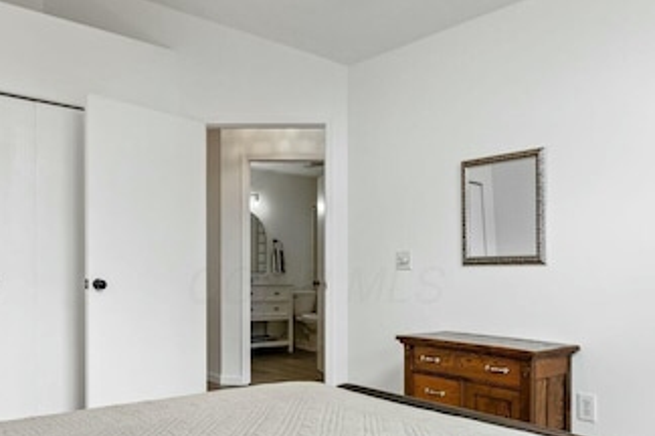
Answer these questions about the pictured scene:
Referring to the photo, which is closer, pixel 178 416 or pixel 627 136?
pixel 178 416

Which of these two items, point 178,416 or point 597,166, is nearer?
point 178,416

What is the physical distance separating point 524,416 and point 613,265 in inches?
30.6

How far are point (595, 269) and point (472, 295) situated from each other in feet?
2.25

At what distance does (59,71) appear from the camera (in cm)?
322

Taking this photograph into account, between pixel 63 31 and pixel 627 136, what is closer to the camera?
pixel 627 136

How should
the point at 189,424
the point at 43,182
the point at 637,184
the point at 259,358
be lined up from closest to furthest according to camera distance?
the point at 189,424
the point at 637,184
the point at 43,182
the point at 259,358

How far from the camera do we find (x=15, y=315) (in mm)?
2955

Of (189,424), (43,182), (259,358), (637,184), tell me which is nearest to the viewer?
(189,424)

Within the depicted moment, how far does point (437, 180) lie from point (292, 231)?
4.50 meters

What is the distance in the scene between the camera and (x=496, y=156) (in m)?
3.07

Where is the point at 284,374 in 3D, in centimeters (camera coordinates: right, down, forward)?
(-43, 155, 550)

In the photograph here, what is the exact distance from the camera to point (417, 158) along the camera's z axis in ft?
11.5

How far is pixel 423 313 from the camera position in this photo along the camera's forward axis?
338cm

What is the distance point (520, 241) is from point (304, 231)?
201 inches

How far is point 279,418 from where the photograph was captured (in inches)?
55.2

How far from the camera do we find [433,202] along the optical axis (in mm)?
3390

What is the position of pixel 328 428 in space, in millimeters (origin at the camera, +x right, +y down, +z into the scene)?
(2, 500, 1308)

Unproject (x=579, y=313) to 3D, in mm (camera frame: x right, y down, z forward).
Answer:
(1157, 453, 2649)

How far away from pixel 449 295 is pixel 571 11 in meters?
1.52

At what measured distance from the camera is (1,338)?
2.89m

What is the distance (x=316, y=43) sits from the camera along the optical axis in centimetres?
382

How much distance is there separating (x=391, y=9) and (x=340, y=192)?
1180 mm
